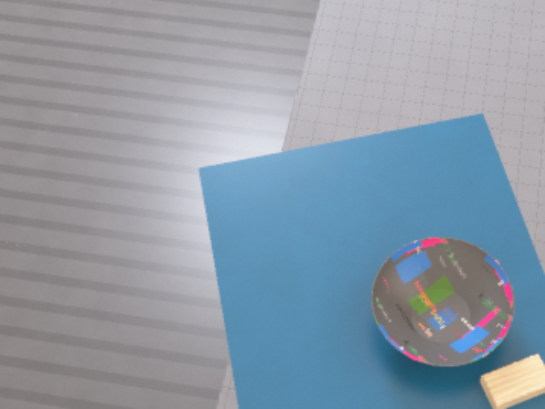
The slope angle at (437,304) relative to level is 0°.
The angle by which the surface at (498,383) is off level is 1°.
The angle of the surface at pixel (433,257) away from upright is 48°.
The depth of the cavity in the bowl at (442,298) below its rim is 4.1 cm.
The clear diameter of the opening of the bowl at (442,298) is 15.8 cm.
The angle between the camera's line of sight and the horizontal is 58°.
